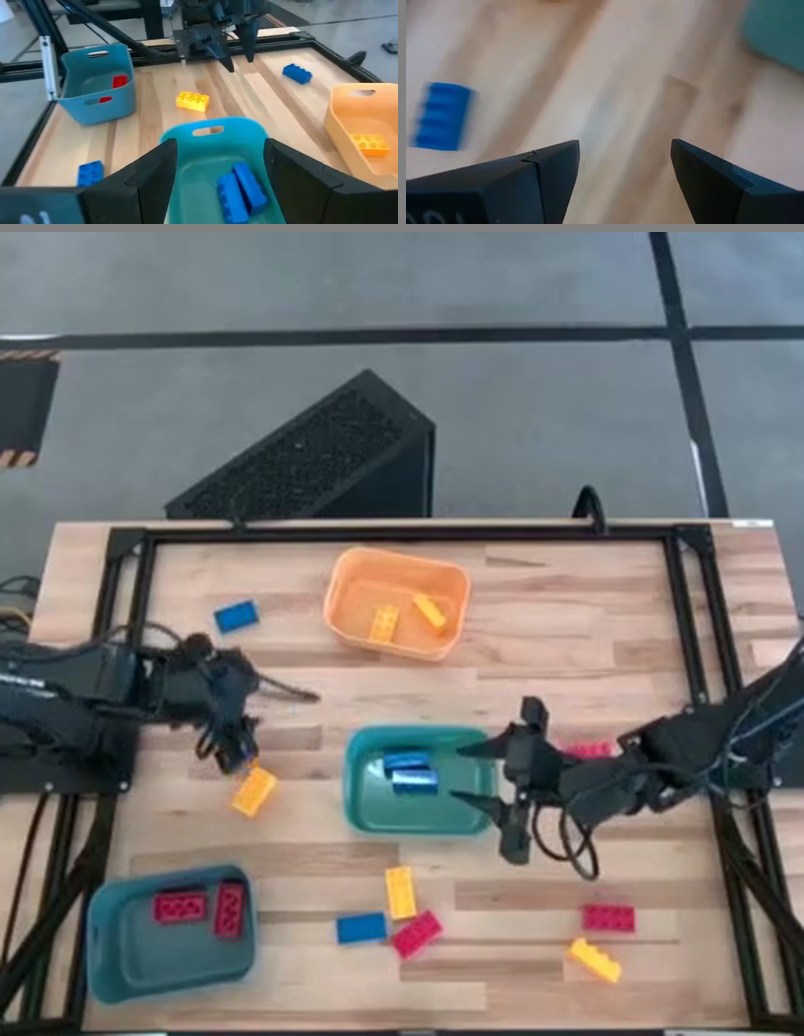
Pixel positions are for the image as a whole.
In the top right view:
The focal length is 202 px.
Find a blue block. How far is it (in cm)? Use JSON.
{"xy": [440, 116], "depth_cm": 19.4}
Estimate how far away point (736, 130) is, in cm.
19.3
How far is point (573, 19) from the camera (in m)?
0.226
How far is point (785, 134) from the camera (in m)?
0.189
